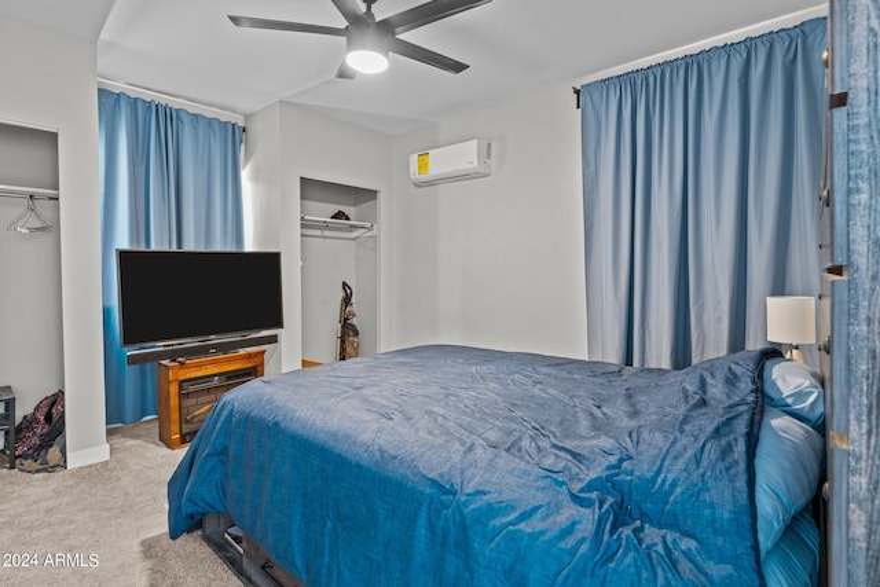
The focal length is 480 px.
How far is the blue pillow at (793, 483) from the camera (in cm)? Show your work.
Edge pixels: (790, 415), (761, 558)
Actual span ≈ 31.5 cm
Span in pixels = √((790 − 761)² + (558 − 415)²) = 146 px
Depth = focal length × actual span ÷ span in pixels = 480 × 31.5 ÷ 146 = 103.6 cm
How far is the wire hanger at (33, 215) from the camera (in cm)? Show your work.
Edge pixels: (7, 226), (53, 225)
Actual span ≈ 30.4 cm
Span in pixels = √((53 − 7)² + (226 − 225)²) = 46 px
Depth = focal length × actual span ÷ span in pixels = 480 × 30.4 ÷ 46 = 317.2 cm
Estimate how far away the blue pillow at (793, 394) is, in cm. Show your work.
Edge pixels: (767, 360), (823, 431)
Actual span ≈ 26.3 cm
Span in pixels = √((823 − 767)² + (431 − 360)²) = 90 px
Depth = focal length × actual span ÷ span in pixels = 480 × 26.3 ÷ 90 = 140.3 cm
